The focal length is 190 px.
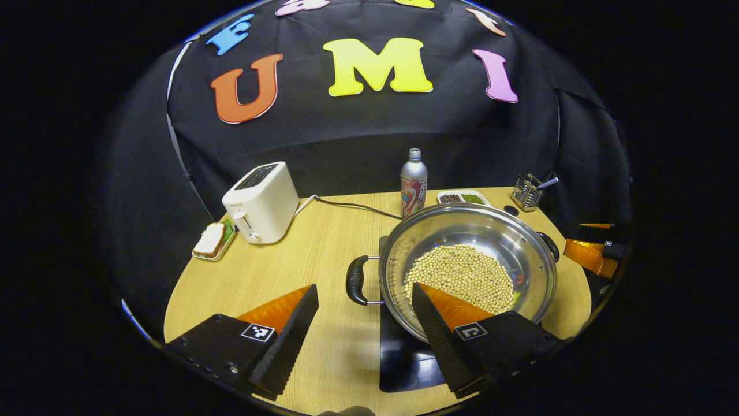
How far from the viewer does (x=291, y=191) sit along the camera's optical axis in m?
0.52

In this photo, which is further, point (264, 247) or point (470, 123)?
point (470, 123)

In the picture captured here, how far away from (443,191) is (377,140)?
0.29 m

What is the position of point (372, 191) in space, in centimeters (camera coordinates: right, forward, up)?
(1.3, 67.9, 8.3)

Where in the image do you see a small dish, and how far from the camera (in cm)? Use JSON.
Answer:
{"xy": [225, 247], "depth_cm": 39.0}

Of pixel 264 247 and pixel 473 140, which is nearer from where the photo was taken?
pixel 264 247

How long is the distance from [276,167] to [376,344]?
52.1cm

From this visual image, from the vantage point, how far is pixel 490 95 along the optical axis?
0.44m

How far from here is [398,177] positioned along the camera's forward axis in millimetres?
652

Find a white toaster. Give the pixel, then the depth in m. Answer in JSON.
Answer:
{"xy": [262, 201], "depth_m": 0.366}

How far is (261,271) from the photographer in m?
0.34

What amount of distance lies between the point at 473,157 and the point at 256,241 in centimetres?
78.8

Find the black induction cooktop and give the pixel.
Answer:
(404, 358)

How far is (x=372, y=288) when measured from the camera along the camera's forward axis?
0.31m

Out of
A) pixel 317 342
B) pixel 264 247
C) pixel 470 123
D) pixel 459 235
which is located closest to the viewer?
pixel 317 342

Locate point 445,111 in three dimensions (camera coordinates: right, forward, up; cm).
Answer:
(26.4, 50.6, 38.9)

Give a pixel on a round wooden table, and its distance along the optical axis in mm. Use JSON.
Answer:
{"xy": [300, 260], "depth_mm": 373}

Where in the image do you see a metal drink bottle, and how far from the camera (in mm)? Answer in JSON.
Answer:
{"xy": [413, 184], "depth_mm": 434}

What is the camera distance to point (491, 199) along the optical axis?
0.53m

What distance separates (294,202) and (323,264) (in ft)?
0.86

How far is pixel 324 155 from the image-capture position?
1.938 ft

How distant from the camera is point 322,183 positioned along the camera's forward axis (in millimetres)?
652
